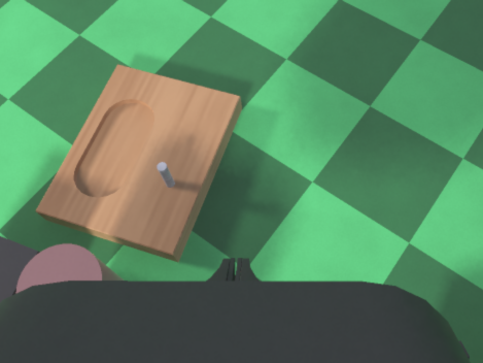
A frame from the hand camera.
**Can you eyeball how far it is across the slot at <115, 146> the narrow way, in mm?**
28 millimeters

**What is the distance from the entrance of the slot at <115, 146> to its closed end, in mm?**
4 millimeters

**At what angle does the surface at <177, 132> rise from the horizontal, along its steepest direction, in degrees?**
0 deg

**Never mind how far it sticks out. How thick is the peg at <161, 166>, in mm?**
4 millimeters

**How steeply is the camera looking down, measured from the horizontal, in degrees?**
64 deg

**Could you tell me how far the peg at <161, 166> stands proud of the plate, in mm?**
19 millimeters

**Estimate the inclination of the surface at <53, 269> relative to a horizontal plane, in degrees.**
0 deg

